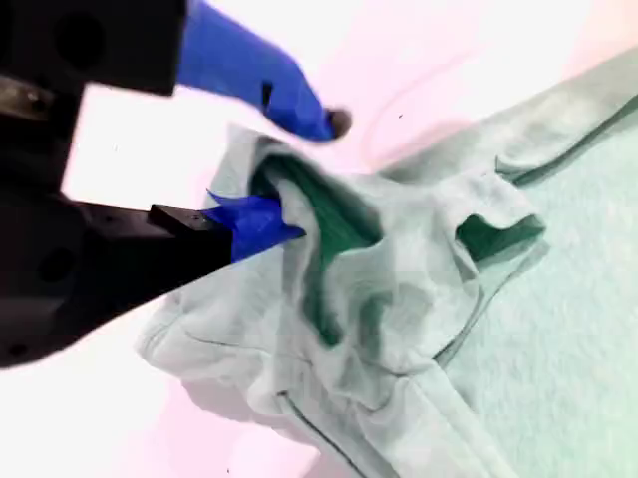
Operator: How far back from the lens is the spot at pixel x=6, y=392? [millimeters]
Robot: About 300 millimetres.
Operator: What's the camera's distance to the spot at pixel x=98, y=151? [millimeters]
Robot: About 385 millimetres.
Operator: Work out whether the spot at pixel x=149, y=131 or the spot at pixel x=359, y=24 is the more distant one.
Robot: The spot at pixel x=149, y=131.
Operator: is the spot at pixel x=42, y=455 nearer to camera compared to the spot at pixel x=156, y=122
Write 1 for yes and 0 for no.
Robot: 1
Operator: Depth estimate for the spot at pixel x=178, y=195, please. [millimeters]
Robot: About 275 millimetres.
